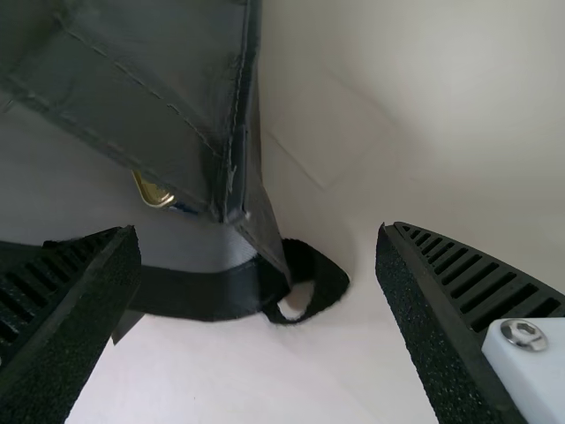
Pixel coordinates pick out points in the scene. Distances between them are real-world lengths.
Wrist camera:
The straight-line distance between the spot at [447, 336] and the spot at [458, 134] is 0.123 m.
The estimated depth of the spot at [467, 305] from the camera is 0.075 m.
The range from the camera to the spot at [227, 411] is 0.188 m.
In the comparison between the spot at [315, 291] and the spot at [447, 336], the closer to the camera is the spot at [447, 336].
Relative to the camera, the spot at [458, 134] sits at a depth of 0.162 m.
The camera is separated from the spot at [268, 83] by 0.233 m.
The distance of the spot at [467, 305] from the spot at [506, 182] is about 0.097 m.
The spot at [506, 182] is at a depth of 0.147 m.
